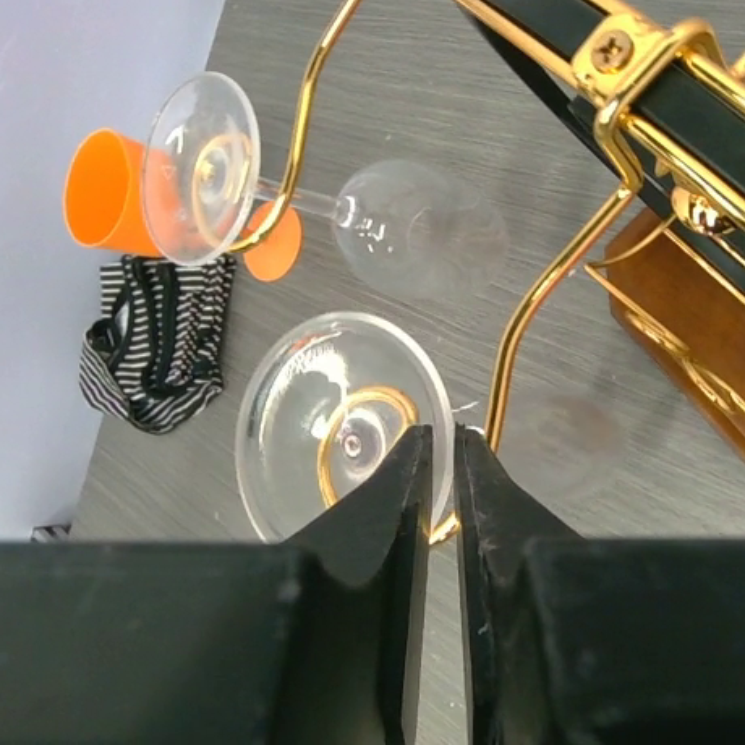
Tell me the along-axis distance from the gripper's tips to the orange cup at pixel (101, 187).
32.2 cm.
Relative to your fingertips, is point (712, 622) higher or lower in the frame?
Lower.
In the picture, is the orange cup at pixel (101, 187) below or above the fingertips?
Above.
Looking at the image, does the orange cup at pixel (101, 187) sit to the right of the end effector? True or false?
False.
